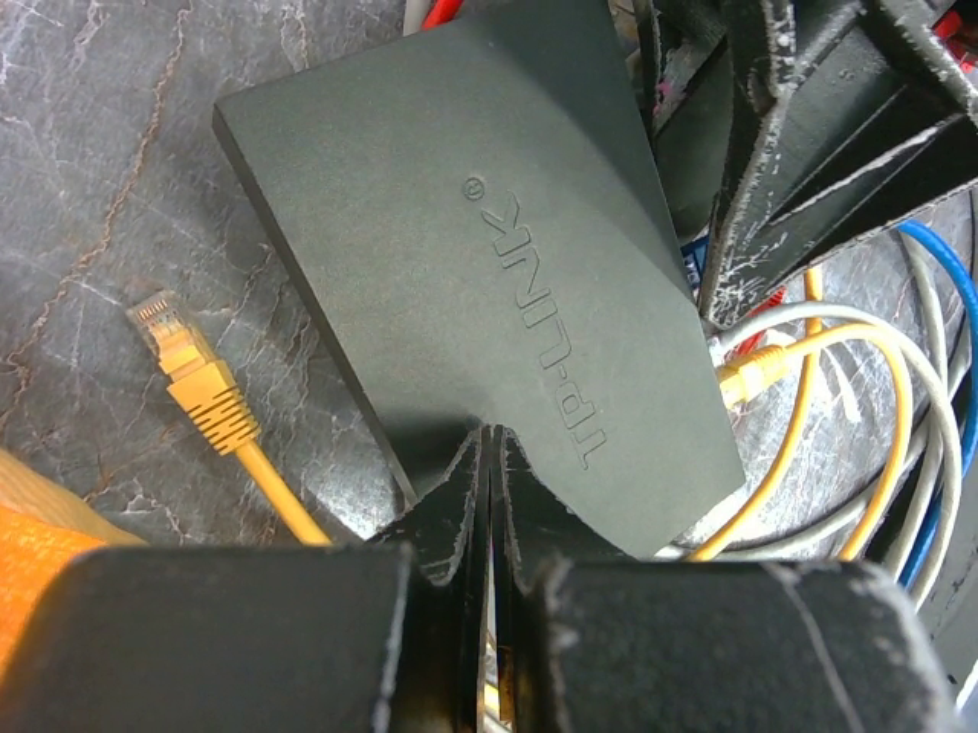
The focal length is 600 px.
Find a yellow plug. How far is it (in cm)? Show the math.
Location: (205, 390)
Endpoints: (151, 298), (275, 509)
Apparent size = √((275 − 151)² + (509 − 298)²) = 245 px
True size ≈ 6.4 cm
Distance = focal length × true size ÷ apparent size = 600 × 6.4 ÷ 245 = 15.7 cm
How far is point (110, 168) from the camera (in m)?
0.147
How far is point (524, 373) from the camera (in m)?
0.156
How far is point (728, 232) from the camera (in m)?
0.155
